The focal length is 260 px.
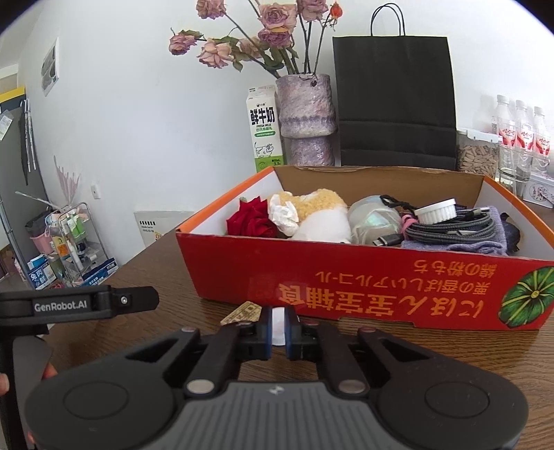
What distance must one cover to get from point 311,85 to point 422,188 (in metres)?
0.33

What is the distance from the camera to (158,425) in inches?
1.52

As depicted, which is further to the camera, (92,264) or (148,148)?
(92,264)

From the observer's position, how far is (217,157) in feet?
2.56

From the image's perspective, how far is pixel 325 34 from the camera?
45.2 centimetres

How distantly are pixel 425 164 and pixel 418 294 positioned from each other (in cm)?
42.1

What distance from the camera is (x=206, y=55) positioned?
0.39m

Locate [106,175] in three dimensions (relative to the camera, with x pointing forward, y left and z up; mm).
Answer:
(1073, 884, 384)

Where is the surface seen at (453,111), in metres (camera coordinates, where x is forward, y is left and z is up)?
(0.360, -0.342, 0.270)

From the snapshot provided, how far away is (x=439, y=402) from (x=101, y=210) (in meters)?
1.64

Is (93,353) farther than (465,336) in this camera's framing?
Yes

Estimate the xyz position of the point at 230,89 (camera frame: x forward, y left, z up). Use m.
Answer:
(0.639, 0.139, 0.470)

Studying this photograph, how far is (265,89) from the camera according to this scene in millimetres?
540

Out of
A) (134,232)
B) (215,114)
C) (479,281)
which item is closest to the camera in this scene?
(479,281)

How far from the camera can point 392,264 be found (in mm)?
145

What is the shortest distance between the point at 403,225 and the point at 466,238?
0.236ft

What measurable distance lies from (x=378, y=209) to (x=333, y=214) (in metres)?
0.04

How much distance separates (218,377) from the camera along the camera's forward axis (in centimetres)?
5.9

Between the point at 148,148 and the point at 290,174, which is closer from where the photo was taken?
the point at 290,174

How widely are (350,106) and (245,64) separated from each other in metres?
0.35

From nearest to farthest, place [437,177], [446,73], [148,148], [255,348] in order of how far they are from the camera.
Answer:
[255,348] < [437,177] < [446,73] < [148,148]

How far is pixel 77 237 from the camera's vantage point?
1.18 meters

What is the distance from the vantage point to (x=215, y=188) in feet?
2.77
